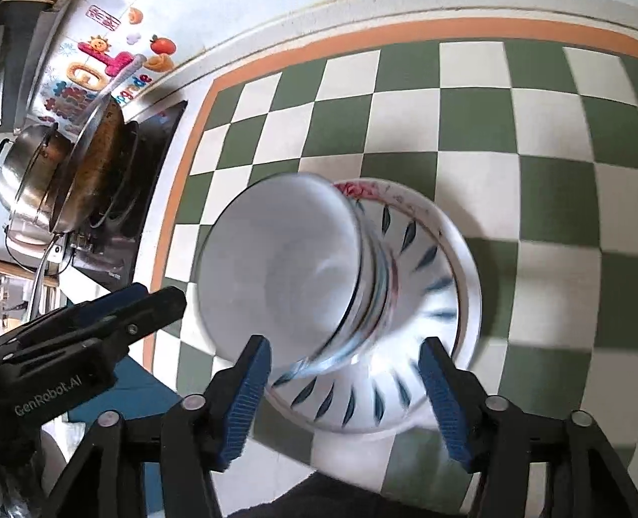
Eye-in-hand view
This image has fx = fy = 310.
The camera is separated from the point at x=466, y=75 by 25.1 cm.
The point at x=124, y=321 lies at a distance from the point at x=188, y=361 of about 27.9 cm.
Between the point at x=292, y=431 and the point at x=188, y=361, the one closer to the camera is the point at x=292, y=431.
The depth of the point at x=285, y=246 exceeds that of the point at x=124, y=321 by 6.5 cm.
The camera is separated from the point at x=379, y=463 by 22.7 cm.
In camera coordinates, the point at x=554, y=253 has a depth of 19.0 cm.
